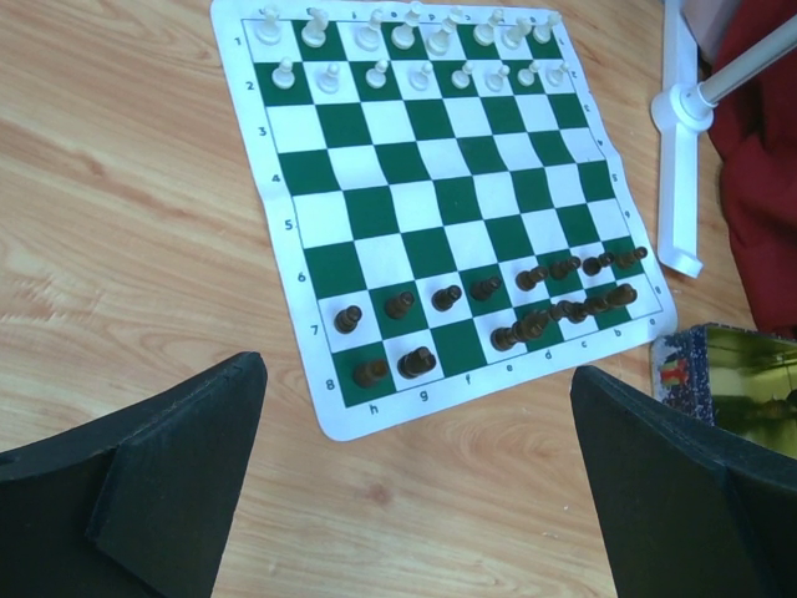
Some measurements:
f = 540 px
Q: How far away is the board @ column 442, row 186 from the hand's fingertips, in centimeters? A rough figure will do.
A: The gap is 29 centimeters.
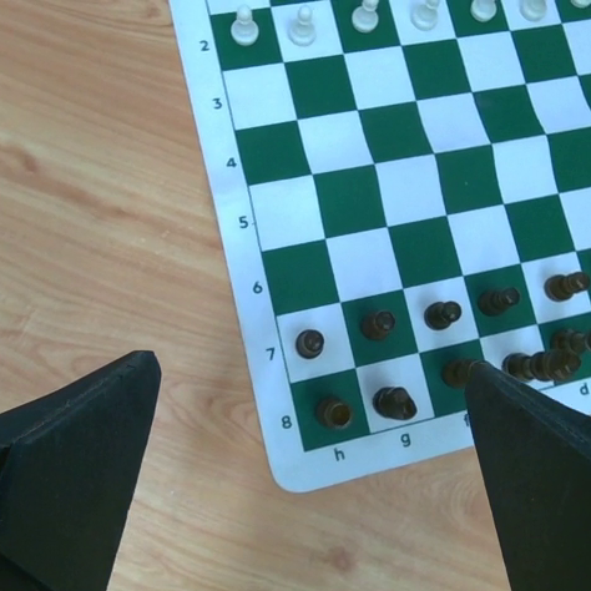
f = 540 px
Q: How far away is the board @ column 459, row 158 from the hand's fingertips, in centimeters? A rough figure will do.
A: The gap is 22 centimeters.
